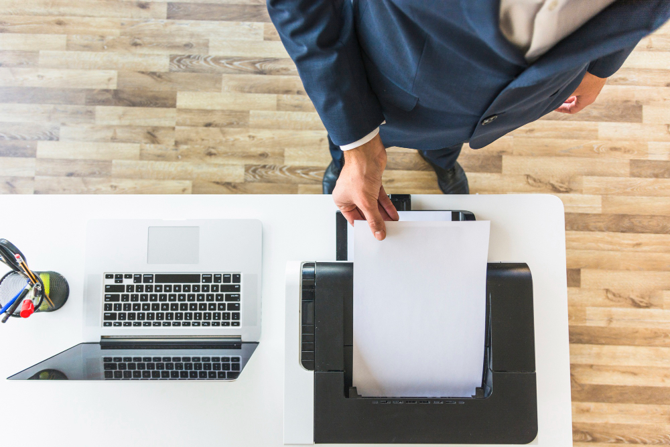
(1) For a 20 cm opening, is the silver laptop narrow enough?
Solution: No.
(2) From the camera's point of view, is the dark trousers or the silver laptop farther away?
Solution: dark trousers
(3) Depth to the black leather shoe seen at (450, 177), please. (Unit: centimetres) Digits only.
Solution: 127.3
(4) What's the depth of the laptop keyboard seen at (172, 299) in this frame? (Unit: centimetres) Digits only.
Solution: 82.4
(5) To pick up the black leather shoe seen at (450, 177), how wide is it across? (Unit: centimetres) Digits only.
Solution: 9.2
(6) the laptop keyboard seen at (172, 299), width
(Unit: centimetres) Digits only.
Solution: 26.2
